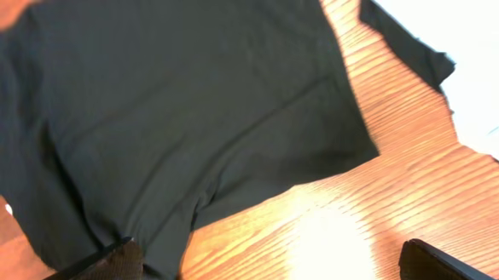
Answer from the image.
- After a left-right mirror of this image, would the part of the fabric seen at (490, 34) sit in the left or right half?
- left
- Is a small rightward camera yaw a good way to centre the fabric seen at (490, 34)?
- yes
